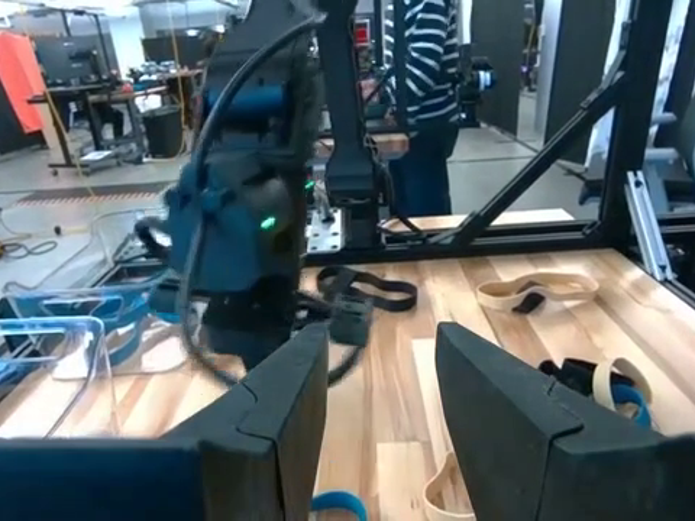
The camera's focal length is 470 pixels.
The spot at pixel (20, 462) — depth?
3.4 cm
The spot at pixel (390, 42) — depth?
142.8 cm
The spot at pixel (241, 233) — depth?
26.2 cm
